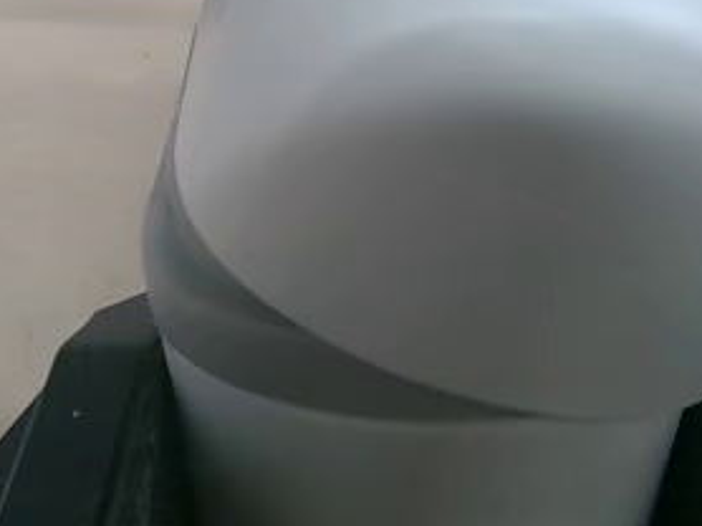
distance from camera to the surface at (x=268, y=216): 6.0 centimeters
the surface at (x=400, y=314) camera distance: 6.1 centimeters
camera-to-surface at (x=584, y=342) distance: 6.1 centimeters
